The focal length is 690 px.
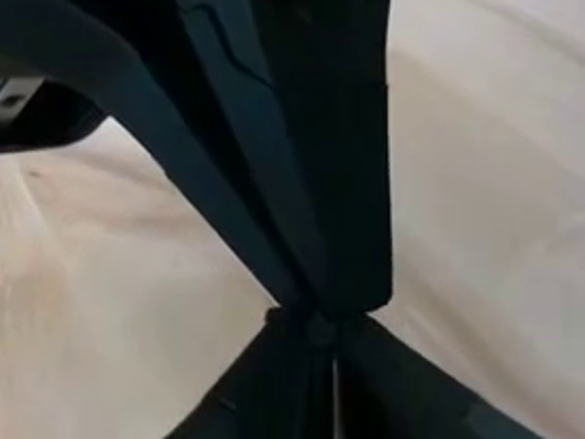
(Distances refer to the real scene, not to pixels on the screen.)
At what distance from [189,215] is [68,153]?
0.066 meters

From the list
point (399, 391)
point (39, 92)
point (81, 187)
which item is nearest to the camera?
point (399, 391)

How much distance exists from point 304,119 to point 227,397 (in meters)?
0.058

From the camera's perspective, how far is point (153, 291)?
21.4 centimetres

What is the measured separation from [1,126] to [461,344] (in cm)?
13.5

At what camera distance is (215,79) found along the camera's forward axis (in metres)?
0.115

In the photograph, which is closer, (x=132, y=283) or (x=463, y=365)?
(x=463, y=365)

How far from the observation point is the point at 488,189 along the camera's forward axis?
0.693 feet

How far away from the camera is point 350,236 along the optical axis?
0.403ft

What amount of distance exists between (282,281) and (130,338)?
0.099 m

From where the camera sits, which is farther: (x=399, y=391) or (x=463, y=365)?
(x=463, y=365)

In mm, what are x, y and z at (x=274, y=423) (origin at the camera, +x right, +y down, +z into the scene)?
(-2, 20, 68)

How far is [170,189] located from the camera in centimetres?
23.9

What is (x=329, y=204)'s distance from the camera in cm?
12.0

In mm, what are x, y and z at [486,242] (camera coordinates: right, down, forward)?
(56, 7, 201)

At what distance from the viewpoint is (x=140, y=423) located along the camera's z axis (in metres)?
0.187

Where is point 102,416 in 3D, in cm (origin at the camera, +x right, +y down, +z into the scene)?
(-5.4, 5.6, 19.1)

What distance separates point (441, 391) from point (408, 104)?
0.176 metres

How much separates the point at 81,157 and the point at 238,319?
0.102m

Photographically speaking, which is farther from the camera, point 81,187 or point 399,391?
point 81,187

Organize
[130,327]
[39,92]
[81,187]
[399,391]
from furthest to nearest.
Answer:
[81,187]
[130,327]
[39,92]
[399,391]

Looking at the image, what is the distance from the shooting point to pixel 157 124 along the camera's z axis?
4.91 inches

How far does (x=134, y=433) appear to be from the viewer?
0.186 metres
